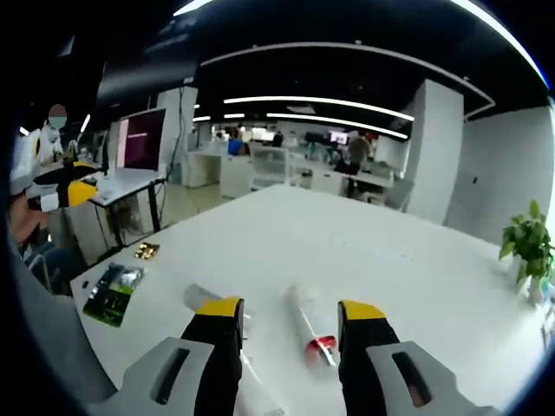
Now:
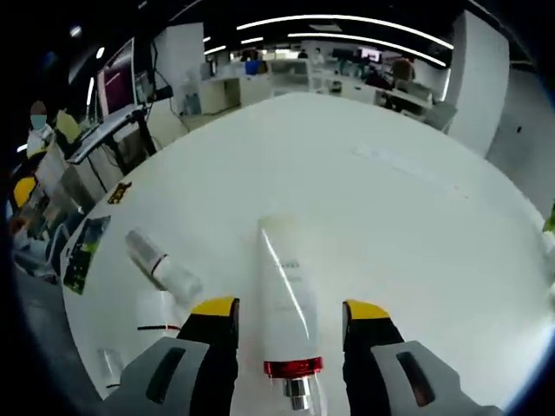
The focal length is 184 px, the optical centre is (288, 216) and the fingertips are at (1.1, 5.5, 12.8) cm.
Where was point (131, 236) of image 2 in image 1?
[193, 289]
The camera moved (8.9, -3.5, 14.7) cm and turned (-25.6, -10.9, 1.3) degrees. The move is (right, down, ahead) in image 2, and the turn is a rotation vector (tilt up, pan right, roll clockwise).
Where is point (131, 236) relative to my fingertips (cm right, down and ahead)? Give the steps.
Match in image 1: (193, 289)
Lens distortion: too large to triangulate
Depth ≈ 15.9 cm
Right of the camera ≈ -18.8 cm
Down from the camera ≈ 2.3 cm
From the fingertips = (right, down, depth) − fingertips = (-18.8, 2.3, 15.9) − (1.1, 5.5, 12.8) = (-19.9, -3.2, 3.1) cm
Between the fingers? no
